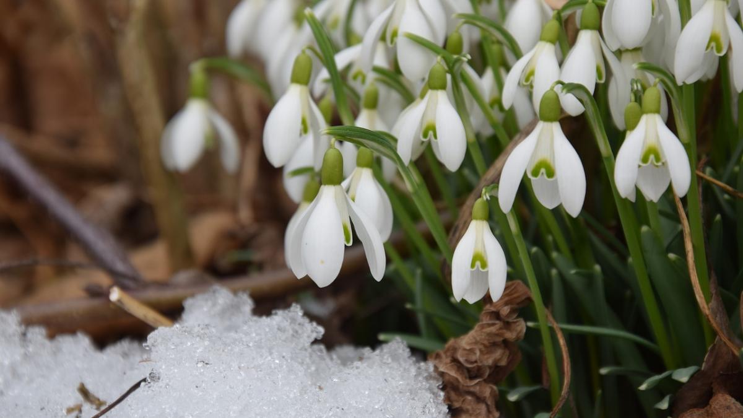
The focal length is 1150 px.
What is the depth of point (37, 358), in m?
0.34
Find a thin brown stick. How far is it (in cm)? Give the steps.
Location: (138, 309)
Endpoints: (110, 292), (171, 326)
Apparent size = √((171 - 110)² + (326 - 292)²) = 70 px
Actual size ≈ 2.0 cm
Distance from the camera = focal length · actual size / apparent size = 1150 · 2.0 / 70 = 32.9 cm
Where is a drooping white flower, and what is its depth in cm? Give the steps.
Location: (331, 230)
Endpoints: (328, 284), (337, 150)
Apparent size = √((337 - 328)² + (284 - 150)²) = 134 px
Actual size ≈ 3.0 cm
Distance from the camera = focal length · actual size / apparent size = 1150 · 3.0 / 134 = 25.7 cm
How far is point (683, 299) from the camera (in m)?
0.28
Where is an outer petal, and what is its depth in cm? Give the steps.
Location: (323, 239)
Endpoints: (320, 287), (327, 186)
Apparent size = √((327 - 320)² + (287 - 186)²) = 101 px
Actual size ≈ 2.2 cm
Distance from the camera = focal length · actual size / apparent size = 1150 · 2.2 / 101 = 25.0 cm
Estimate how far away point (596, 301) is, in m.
0.29
